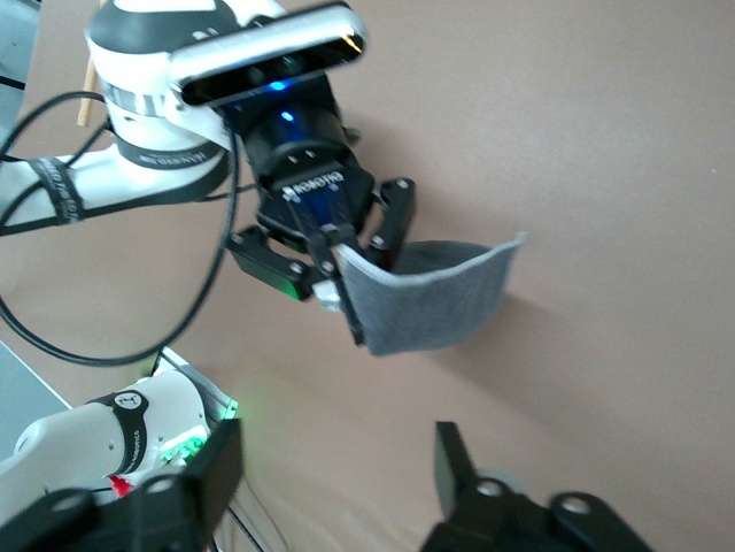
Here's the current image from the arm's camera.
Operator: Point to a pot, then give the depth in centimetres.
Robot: No pot in view, so I can't say.
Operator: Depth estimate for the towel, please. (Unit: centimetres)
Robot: The camera sees the towel at a depth of 23.4 cm.
